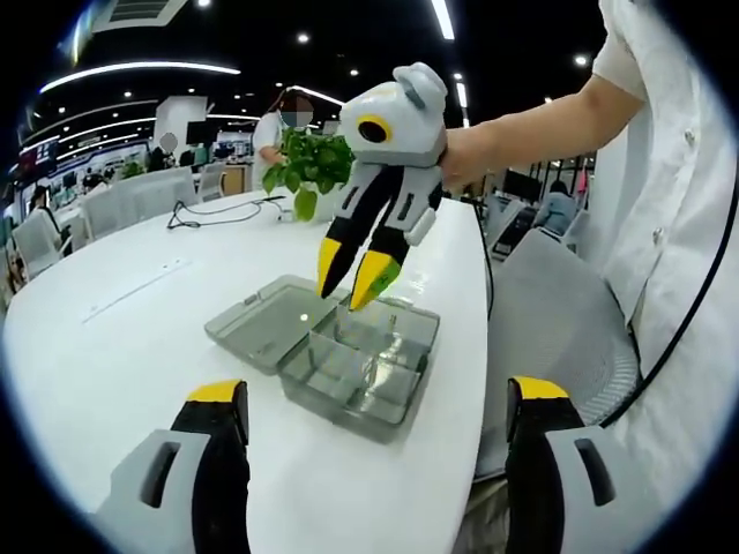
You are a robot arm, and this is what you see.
Operator: Could you check which is nearer to the camera, the spot at (238, 127) or the spot at (540, 208)?
Robot: the spot at (540, 208)
Operator: What's the front-to-back distance from the spot at (417, 170) to the spot at (177, 231), relative to the camera? Roughly is fine. Spell it out.
Robot: thirty-eight centimetres
Operator: Is the spot at (293, 82) farther from the camera than the spot at (377, 121), or is it the other way around?
Robot: the spot at (293, 82)
Operator: What depth would a depth sensor at the camera report for the spot at (234, 184)? Roughly is fine. Spell it out.
Robot: three hundred eighty-eight centimetres
Operator: what's the real distance the spot at (417, 170) to the spot at (238, 127)
Roughly is fine. Spell it out.
Robot: six hundred five centimetres
Operator: How far from the spot at (177, 231) is the spot at (234, 184)? Roughly is fine. Spell it out.
Robot: four hundred twenty-four centimetres
